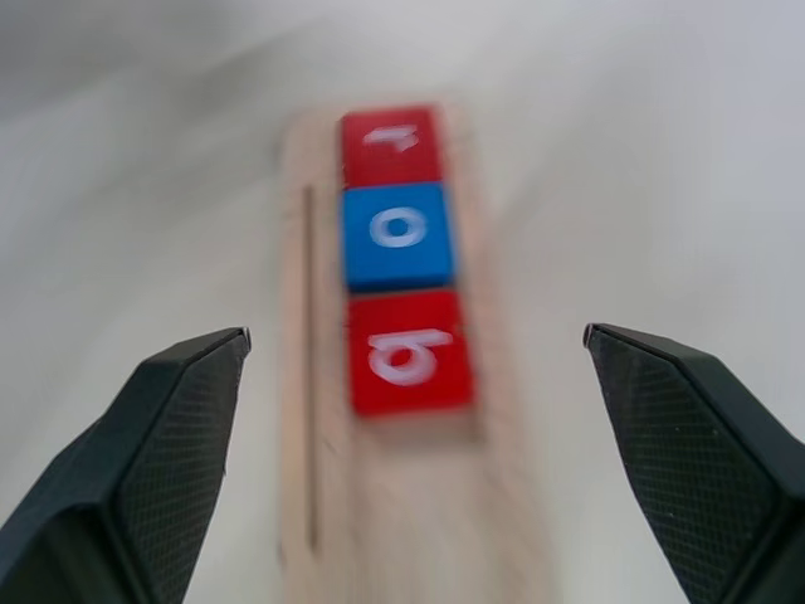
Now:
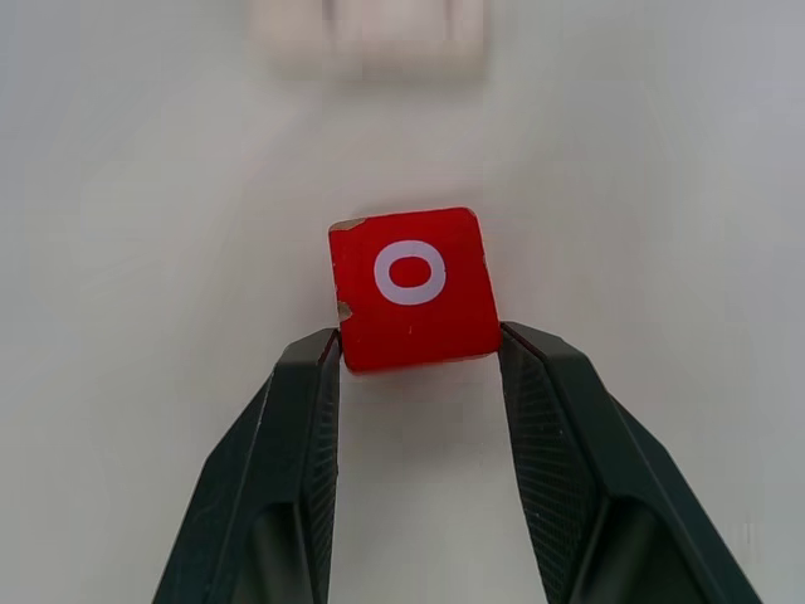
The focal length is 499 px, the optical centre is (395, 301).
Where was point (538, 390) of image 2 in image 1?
on the gripper
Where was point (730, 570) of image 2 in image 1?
on the gripper
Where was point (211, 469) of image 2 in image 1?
on the gripper
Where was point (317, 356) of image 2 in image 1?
on the gripper
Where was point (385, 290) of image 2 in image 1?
moved
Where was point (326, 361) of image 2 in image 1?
on the gripper
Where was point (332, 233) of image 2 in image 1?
moved
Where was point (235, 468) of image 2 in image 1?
on the gripper
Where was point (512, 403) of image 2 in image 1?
on the gripper
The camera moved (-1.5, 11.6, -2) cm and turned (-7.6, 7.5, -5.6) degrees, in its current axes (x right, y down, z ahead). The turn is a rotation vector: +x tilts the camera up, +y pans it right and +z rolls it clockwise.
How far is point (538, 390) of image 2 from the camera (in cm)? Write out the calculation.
Same point in image 1: it moves with the camera, so can't triangulate
Estimated depth: about 7.5 cm
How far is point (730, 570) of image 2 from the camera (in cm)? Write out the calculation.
Same point in image 1: it moves with the camera, so can't triangulate
Estimated depth: about 5.5 cm
